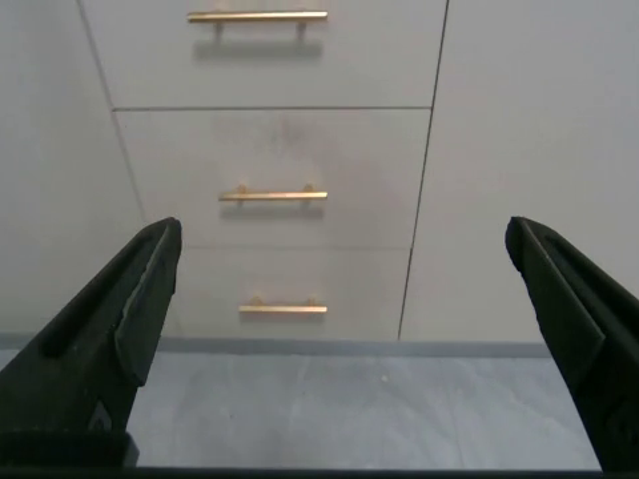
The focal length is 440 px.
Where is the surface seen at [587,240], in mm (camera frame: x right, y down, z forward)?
(435, 1, 696)

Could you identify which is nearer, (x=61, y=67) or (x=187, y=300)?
(x=61, y=67)

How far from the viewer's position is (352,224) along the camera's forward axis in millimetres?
667

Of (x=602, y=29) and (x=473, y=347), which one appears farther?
(x=473, y=347)

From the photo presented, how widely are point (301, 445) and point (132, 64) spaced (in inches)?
25.91

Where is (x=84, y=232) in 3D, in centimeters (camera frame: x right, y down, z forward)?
(-37.8, -1.2, 68.1)

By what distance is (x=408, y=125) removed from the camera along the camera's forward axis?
562 mm

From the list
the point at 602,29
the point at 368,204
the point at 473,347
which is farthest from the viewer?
the point at 473,347

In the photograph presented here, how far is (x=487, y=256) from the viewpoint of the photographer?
0.714 metres

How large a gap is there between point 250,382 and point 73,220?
0.445 meters

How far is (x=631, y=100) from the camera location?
0.543 metres

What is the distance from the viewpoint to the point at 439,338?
0.858 metres

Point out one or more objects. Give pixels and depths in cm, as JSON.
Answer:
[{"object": "drawers", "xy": [277, 147], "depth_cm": 58.0}]

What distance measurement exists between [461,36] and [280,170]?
0.924ft

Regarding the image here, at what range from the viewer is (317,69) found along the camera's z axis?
0.513 meters

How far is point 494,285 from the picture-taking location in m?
0.761

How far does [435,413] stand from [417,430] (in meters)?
0.051

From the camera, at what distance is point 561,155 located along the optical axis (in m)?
0.594
